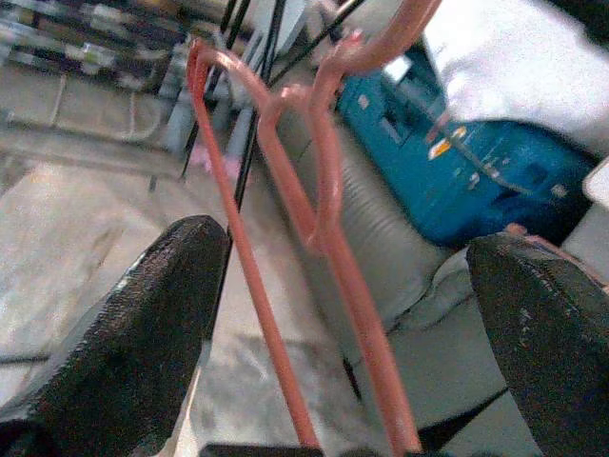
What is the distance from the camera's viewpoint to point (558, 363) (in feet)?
0.226

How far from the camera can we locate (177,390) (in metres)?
0.078

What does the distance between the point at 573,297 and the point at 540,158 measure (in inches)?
27.49

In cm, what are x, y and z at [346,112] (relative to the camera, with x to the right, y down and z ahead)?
(10.7, -28.8, 99.3)

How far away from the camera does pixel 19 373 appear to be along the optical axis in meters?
0.703

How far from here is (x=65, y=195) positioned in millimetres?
1047

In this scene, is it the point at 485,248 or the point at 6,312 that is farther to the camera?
the point at 6,312

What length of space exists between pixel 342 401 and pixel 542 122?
72.1 centimetres

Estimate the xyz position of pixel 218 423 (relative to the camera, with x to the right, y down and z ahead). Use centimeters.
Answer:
(-17.5, 40.1, 77.7)

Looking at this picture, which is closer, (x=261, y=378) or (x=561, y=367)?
(x=561, y=367)

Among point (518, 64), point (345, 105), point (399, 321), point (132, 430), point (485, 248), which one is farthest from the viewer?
point (345, 105)

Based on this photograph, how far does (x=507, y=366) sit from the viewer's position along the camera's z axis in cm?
8.5

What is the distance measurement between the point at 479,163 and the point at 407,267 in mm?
229

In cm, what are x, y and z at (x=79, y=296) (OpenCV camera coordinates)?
(-50.3, 16.0, 85.6)

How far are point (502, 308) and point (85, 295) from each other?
37.62 inches

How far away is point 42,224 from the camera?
952mm

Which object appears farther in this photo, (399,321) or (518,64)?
(399,321)

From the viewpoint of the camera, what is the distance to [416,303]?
755 millimetres

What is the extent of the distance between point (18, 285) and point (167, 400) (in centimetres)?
95.4

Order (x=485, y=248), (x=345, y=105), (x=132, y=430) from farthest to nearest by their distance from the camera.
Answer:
1. (x=345, y=105)
2. (x=485, y=248)
3. (x=132, y=430)

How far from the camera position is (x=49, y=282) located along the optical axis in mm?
854

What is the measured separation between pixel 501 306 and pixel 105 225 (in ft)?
3.632

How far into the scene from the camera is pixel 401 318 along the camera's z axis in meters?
0.791
